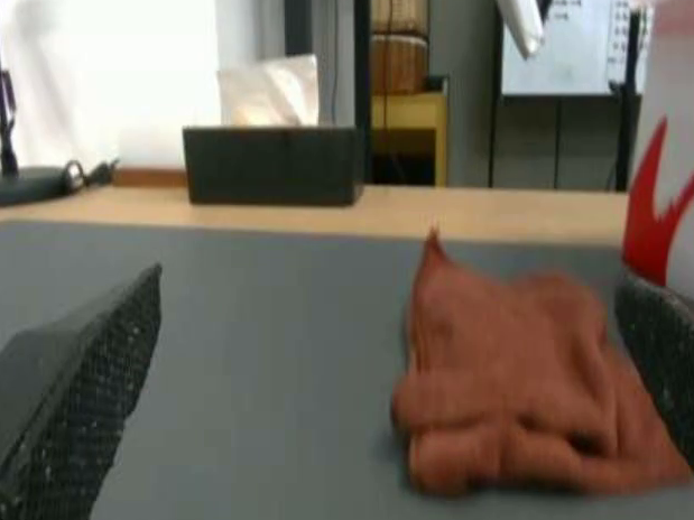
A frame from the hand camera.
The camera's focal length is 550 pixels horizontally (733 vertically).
From the camera's viewpoint, the farther of the towel at 519,388 and point 649,303 is the towel at 519,388.
From the camera's viewpoint, the farther of point 398,9 and point 333,278 is point 398,9.
From the camera's viewpoint, the farther of point 349,140 and point 523,145 is point 523,145.
From the camera's viewpoint, the farther of point 648,251 and point 387,114 is point 387,114.
The real-world distance between point 387,114 and the towel at 519,388 is approximately 80.8 inches.
Straight-line distance, point 523,145 to point 349,140: 77.5 inches.
